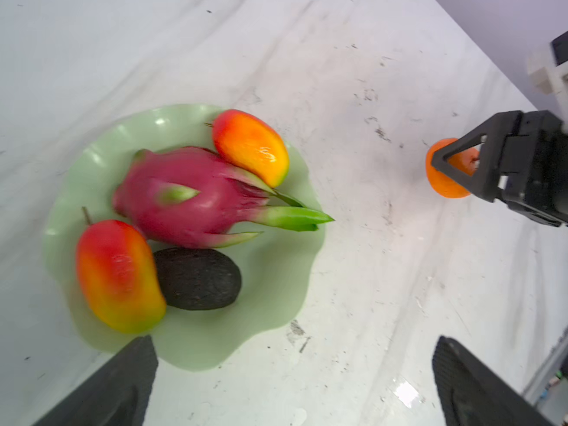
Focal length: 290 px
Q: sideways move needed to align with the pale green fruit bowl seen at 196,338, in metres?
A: Close to 0.078 m left.
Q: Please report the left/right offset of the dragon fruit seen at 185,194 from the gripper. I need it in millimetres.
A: From here, 83 mm left.
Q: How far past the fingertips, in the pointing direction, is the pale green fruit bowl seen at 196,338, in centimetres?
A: Approx. 9.7 cm.
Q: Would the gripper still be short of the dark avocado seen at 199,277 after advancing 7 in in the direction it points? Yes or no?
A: no
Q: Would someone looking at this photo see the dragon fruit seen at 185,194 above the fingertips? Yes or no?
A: Yes.
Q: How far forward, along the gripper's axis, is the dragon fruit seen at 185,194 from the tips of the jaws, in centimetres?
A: 13.6 cm along the approach axis.
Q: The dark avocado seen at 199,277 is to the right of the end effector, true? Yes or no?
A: no
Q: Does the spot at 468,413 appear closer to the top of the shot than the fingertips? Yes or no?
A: No.
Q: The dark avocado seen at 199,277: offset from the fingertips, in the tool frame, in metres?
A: Move 0.080 m left, 0.083 m down and 0.127 m forward.
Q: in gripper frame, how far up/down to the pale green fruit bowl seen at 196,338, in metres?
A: Move 0.115 m down.
